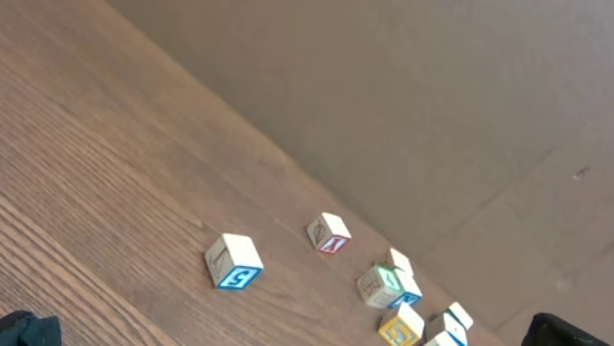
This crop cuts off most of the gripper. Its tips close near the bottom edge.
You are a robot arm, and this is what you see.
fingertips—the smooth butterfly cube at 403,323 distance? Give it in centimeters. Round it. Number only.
39
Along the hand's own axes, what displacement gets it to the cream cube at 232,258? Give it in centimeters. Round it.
3 to the left, 14 down, 21 forward
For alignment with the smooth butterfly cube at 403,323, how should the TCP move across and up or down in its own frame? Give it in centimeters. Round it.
12 to the right, 25 down
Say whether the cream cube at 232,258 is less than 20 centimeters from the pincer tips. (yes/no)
No
